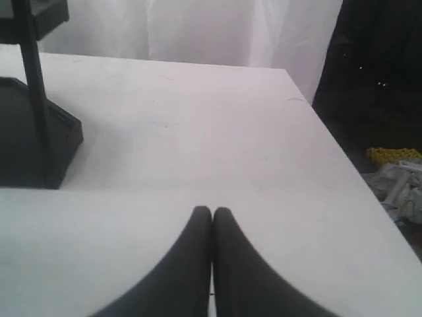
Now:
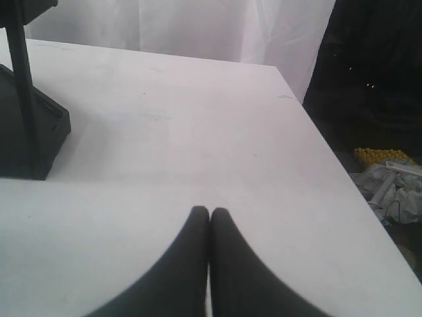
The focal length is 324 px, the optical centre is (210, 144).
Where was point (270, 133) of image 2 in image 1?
[280, 137]
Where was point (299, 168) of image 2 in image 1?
[310, 171]
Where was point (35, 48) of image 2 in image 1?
[48, 61]
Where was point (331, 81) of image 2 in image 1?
[342, 82]
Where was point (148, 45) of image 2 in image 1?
[157, 53]
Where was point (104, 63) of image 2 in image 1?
[114, 73]
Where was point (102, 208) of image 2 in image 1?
[115, 215]
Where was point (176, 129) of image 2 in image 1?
[185, 136]
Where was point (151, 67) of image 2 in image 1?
[160, 74]
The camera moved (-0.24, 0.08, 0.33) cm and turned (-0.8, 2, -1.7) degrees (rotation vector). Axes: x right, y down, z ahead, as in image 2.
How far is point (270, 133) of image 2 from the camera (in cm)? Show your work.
Same point in image 1: (280, 137)
Lens distortion: small
With the camera's turn undone = (280, 137) rotated by (0.8, -2, 1.7) degrees = (269, 134)
Shift in x = 269 - 270 = -1 px, too small to triangulate
Depth by eye ≈ 49.9 cm
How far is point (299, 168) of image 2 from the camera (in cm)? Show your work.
Same point in image 1: (310, 171)
Lens distortion: small
With the camera's turn undone = (310, 171) rotated by (0.8, -2, 1.7) degrees = (297, 169)
Shift in x = 297 - 299 = -2 px, too small to triangulate
Depth by eye ≈ 43.3 cm
